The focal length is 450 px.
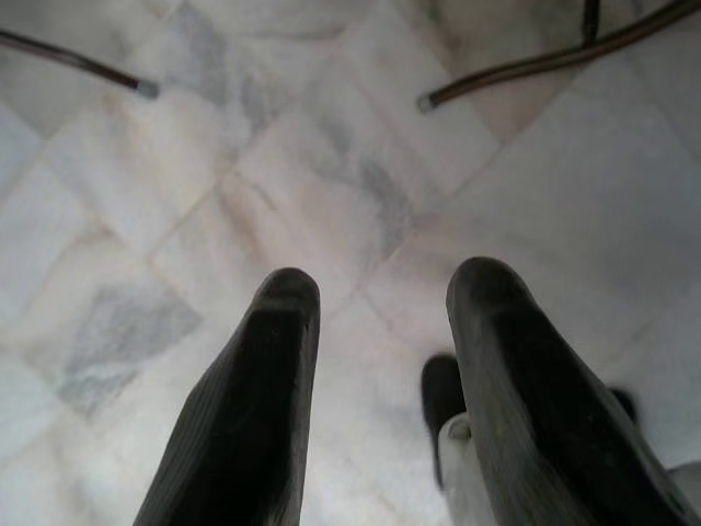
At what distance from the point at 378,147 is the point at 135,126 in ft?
1.350

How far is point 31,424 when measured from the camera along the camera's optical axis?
0.706 meters

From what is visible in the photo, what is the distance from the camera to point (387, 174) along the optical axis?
0.698 metres

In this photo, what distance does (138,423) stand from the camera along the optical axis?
0.692 m

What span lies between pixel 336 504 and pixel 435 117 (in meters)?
0.605

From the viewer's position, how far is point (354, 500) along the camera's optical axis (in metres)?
0.649

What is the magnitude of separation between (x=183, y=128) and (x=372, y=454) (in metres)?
0.595

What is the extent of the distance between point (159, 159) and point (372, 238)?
37.6 centimetres

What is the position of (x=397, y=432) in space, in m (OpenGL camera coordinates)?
(0.065, -0.247, -0.652)

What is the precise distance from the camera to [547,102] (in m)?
0.693

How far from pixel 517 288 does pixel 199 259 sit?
26.76 inches

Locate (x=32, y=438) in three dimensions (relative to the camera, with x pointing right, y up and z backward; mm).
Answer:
(-508, -278, -704)

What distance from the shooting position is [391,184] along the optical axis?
696 millimetres

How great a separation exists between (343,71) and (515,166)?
12.29 inches

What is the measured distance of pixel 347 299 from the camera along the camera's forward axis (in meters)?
0.682

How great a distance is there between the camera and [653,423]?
62.7 cm

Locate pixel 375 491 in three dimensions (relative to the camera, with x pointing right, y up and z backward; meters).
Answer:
(0.033, -0.332, -0.647)

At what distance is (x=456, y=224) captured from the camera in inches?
26.89

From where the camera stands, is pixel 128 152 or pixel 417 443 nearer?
pixel 417 443

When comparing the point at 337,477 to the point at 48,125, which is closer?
the point at 337,477

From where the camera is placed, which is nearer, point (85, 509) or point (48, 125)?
point (85, 509)
